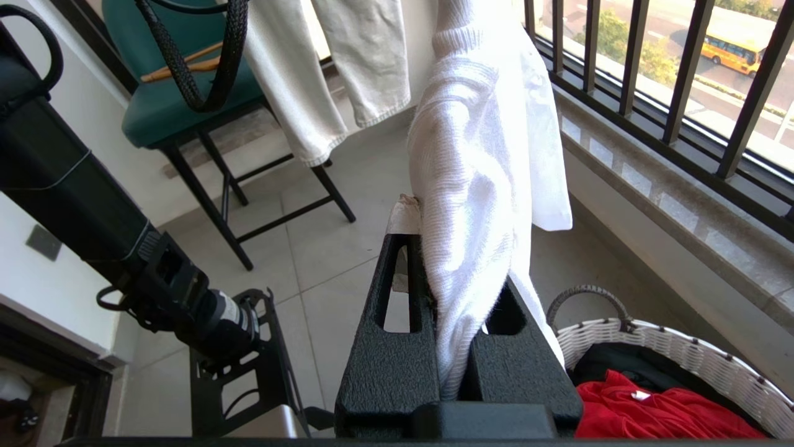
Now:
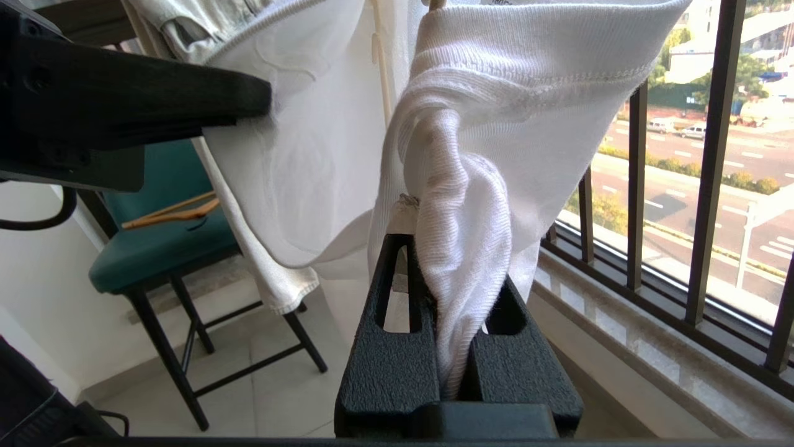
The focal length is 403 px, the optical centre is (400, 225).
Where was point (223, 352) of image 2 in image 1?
[256, 204]
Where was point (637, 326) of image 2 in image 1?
[664, 180]
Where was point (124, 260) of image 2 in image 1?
[153, 115]
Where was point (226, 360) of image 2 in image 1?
[260, 211]
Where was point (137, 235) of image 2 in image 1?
[159, 89]
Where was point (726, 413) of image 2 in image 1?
[734, 258]
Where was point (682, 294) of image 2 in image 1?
[718, 148]
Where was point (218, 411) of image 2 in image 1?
[259, 255]
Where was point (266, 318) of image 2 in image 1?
[294, 172]
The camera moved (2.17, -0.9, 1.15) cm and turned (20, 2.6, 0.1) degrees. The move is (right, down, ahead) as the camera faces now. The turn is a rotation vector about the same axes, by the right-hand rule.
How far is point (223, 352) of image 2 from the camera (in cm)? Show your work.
Same point in image 1: (256, 204)
Lens distortion: small
Corrected for the turn = (256, 204) rotated by (-20, -2.6, -0.1) degrees = (228, 350)
Parallax in x = 228 - 223 = 5 px, too small to triangulate
Depth ≈ 161.0 cm
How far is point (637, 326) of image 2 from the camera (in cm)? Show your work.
Same point in image 1: (664, 180)
Lens distortion: small
Corrected for the turn = (664, 180) rotated by (-20, -2.6, -0.1) degrees = (644, 322)
Parallax in x = 644 - 637 = 7 px, too small to triangulate
Depth ≈ 83.9 cm
